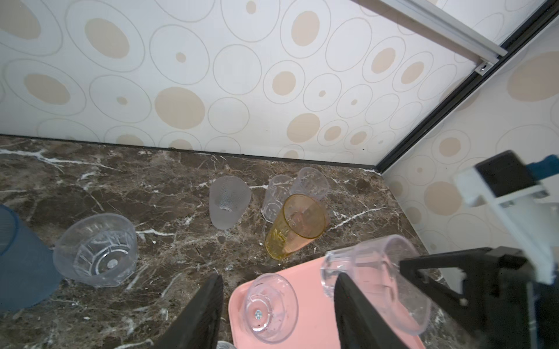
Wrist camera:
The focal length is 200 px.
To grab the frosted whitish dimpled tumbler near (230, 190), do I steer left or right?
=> Left
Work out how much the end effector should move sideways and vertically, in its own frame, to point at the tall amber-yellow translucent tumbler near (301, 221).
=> Right: 51 millimetres; down: 160 millimetres
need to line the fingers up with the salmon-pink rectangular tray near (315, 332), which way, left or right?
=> Right
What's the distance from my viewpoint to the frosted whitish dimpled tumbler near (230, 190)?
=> 393 millimetres
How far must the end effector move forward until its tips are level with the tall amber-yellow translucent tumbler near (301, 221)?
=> 243 millimetres
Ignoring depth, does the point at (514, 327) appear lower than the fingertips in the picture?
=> Yes
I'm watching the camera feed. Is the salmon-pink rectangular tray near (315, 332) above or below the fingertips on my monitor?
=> Below
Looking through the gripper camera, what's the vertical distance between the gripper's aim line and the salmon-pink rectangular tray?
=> Down: 325 millimetres
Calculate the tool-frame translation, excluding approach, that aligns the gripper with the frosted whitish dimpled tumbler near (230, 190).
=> Left: 90 millimetres; down: 115 millimetres
